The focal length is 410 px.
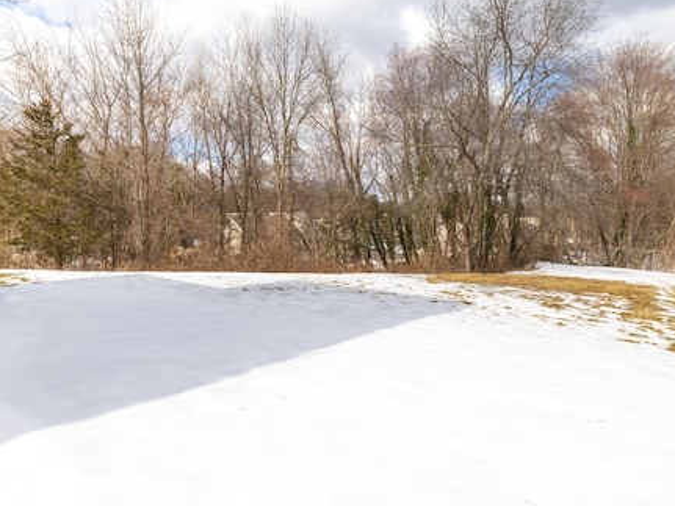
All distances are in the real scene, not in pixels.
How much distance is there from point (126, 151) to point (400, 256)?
1234 cm

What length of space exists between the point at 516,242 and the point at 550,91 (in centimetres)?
567

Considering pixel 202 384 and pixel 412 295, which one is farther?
pixel 412 295

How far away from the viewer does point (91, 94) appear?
15.3 m

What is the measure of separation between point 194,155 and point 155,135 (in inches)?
82.3

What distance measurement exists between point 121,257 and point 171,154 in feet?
15.3

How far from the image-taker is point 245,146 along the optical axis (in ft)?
56.5

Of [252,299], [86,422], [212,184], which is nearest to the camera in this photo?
[86,422]

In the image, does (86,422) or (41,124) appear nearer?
(86,422)

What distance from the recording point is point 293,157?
17101 mm

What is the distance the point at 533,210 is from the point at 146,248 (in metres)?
14.4

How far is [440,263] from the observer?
541 inches

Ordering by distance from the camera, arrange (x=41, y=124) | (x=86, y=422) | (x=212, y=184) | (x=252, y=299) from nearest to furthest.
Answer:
(x=86, y=422) → (x=252, y=299) → (x=41, y=124) → (x=212, y=184)

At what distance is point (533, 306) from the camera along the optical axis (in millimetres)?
7434

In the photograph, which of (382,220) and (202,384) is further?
(382,220)

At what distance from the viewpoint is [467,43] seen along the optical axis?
42.3 feet

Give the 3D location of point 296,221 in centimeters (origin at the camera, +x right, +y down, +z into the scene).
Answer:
(-177, -133, 1706)

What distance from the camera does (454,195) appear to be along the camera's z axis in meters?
15.6

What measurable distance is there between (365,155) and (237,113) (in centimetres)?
587

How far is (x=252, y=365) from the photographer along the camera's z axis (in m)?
3.87

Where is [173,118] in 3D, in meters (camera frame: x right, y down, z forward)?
(-6.82, -5.56, 16.02)

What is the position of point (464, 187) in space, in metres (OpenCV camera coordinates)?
(4.30, -2.29, 14.46)

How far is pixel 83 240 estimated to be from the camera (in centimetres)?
1420
